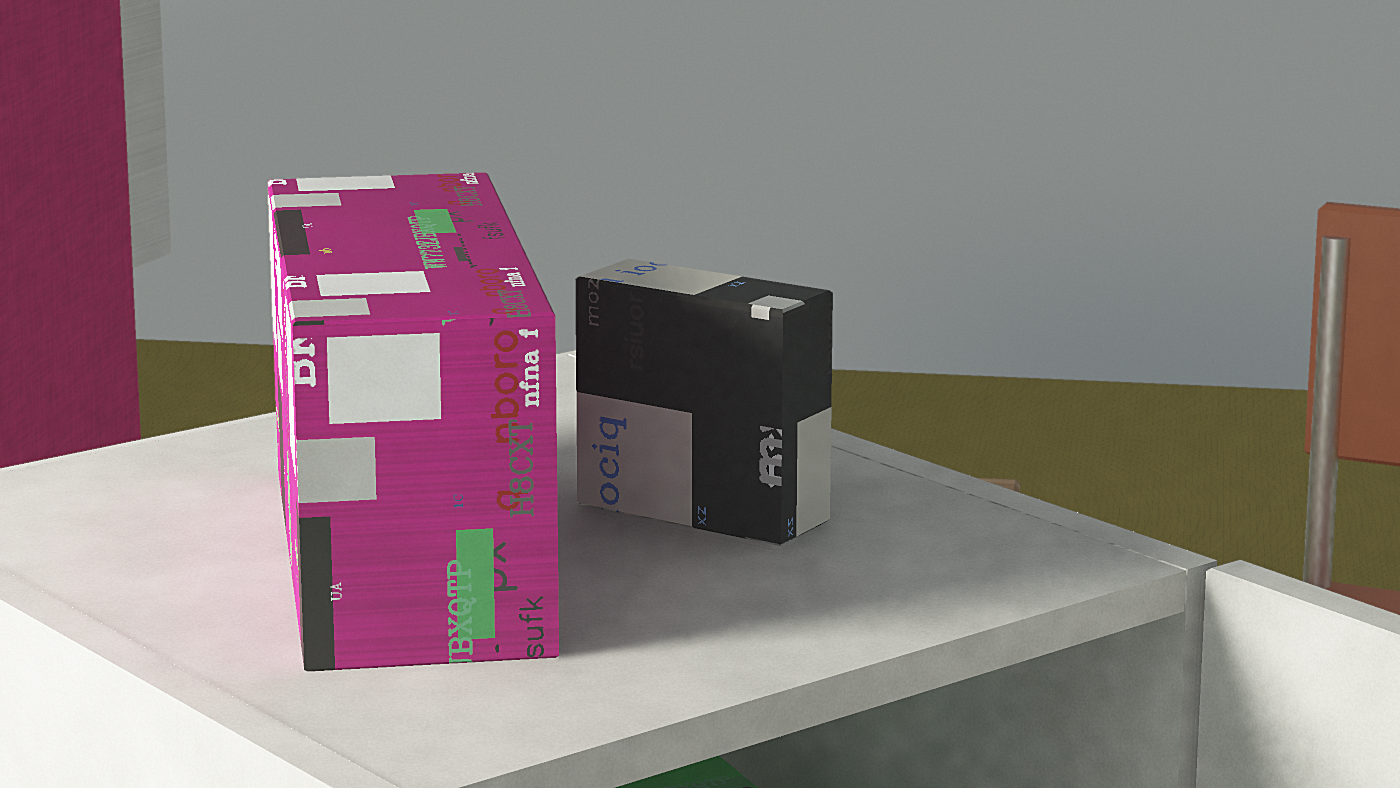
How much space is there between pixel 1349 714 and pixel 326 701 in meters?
0.282

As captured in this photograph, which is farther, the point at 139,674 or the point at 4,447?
the point at 4,447

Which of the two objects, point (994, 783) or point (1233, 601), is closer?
point (1233, 601)

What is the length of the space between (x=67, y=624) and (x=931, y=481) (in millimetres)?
275

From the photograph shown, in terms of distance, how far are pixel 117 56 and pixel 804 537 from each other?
1.789 meters

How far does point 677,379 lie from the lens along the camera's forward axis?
0.951 meters

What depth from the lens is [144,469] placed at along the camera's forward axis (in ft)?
3.334

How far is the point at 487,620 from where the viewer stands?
85.1cm

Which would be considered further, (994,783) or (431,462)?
(994,783)

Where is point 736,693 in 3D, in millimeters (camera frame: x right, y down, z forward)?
(9, 77, 834)

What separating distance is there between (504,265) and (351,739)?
146mm

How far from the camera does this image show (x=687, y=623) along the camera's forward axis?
0.884 m

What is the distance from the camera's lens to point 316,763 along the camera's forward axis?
2.583ft

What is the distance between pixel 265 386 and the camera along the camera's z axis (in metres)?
5.637

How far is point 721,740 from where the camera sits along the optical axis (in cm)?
82.6

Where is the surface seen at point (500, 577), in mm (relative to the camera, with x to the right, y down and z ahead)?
(-52, 48, 849)

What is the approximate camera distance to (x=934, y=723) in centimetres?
102.5
